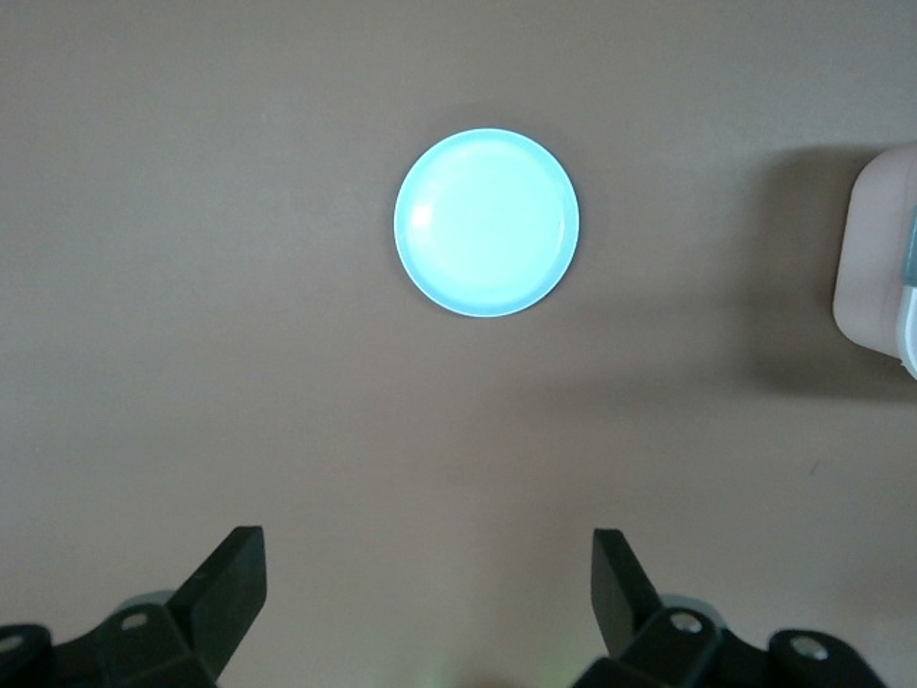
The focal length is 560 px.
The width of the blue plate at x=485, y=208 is 7.3in.
